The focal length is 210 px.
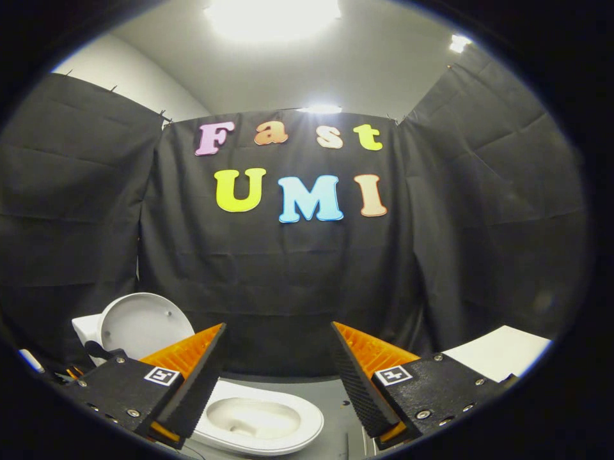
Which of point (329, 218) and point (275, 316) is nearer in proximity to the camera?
point (275, 316)

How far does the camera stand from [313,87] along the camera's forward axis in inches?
98.55

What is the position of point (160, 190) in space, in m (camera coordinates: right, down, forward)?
(-0.958, -0.320, 1.118)

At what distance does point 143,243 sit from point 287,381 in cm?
128.0

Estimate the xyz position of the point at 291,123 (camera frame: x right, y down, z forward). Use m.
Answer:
(-0.096, -0.924, 1.392)

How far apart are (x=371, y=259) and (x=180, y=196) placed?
122.1 cm

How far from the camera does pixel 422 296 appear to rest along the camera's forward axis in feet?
2.96

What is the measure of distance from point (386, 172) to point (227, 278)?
4.004 ft

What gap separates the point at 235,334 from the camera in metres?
0.96

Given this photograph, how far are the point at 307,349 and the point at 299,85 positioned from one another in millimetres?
3597

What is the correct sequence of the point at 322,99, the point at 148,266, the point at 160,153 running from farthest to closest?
the point at 322,99 → the point at 160,153 → the point at 148,266

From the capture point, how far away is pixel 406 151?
1269 millimetres

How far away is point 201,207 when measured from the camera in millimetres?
1130

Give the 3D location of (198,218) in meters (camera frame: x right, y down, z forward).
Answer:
(-0.630, -0.081, 1.110)

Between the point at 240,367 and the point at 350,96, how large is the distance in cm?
390.7

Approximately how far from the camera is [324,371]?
916 millimetres

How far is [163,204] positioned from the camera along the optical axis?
109.1cm

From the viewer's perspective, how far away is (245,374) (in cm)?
89.6

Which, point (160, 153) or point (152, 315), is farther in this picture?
point (160, 153)

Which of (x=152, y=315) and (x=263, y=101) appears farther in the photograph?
(x=263, y=101)

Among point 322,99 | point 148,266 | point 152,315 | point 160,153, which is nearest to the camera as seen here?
point 152,315

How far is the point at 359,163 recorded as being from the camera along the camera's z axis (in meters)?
1.29

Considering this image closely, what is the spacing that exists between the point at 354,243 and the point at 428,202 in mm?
504
